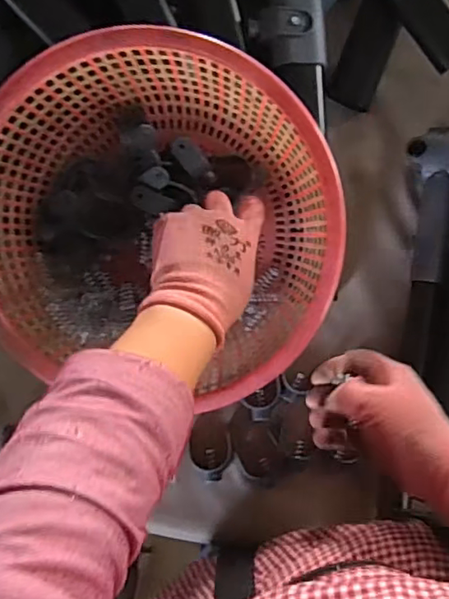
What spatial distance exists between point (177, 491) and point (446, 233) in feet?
1.17

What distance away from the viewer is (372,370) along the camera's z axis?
0.42 metres

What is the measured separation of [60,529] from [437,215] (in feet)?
1.35

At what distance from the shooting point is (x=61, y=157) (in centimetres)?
55.3

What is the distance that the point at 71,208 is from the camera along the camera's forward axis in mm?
525

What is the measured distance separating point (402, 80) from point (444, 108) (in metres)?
0.06

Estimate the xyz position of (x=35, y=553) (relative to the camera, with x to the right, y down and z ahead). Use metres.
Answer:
(-0.080, 0.112, 0.265)

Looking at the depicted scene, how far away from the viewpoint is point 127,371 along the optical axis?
0.34m

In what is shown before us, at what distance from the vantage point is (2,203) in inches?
20.26

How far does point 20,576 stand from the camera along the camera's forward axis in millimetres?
258

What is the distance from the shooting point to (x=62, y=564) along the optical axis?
27.1 centimetres

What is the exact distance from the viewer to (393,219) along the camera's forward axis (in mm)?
580

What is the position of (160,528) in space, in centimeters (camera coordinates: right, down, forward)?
(-5.4, 21.7, 54.7)

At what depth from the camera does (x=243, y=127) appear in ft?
1.76

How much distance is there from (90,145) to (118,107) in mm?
46

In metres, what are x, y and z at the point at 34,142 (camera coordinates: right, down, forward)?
(-0.156, -0.134, 0.519)
